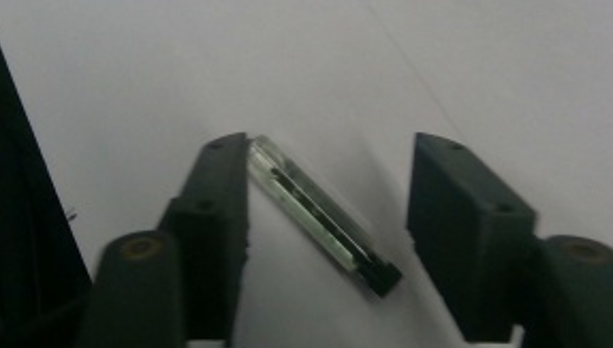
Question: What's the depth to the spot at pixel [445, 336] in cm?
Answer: 12.1 centimetres

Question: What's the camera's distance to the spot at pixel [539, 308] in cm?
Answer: 6.7 centimetres

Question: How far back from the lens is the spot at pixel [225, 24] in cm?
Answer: 14.3 centimetres

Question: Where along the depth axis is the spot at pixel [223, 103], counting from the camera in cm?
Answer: 13.8 centimetres

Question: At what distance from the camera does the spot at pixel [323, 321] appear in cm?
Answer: 12.4 centimetres

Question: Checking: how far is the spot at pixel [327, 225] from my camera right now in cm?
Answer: 12.2 centimetres

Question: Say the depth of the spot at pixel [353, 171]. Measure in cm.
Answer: 13.1 centimetres

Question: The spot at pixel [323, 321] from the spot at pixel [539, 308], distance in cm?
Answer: 6.7 centimetres

